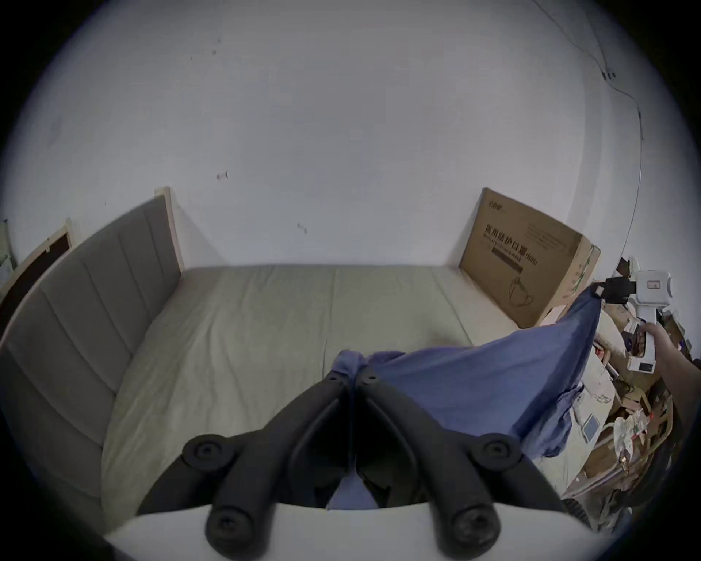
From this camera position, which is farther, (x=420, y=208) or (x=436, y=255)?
(x=436, y=255)

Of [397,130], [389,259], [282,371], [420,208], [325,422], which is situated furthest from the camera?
[389,259]

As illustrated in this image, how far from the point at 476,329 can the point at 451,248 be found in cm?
55.4

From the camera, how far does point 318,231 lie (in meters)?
0.868

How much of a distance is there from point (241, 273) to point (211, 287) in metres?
0.145

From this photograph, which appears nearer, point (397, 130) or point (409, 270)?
point (397, 130)

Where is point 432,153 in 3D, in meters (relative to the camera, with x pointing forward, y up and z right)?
(0.767, 0.571, 0.365)

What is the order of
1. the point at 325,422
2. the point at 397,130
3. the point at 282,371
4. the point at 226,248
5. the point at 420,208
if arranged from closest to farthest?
the point at 325,422
the point at 282,371
the point at 397,130
the point at 226,248
the point at 420,208

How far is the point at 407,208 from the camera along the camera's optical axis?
0.897 metres

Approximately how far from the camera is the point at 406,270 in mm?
997

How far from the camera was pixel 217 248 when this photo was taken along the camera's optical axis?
789mm

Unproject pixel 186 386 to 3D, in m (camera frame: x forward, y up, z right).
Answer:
(0.359, -0.259, -0.404)

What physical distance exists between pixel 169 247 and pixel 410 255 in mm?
1128

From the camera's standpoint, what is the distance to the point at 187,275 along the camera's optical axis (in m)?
0.728

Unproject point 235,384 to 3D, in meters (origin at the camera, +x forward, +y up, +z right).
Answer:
(0.408, -0.246, -0.275)

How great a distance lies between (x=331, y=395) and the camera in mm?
80

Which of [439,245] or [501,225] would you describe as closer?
[501,225]

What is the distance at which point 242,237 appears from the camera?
797 mm

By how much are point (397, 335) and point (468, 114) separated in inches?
40.83

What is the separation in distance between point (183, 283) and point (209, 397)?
553mm

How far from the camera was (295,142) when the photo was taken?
646 mm

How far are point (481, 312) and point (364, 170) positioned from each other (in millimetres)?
777

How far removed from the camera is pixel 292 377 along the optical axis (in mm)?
458
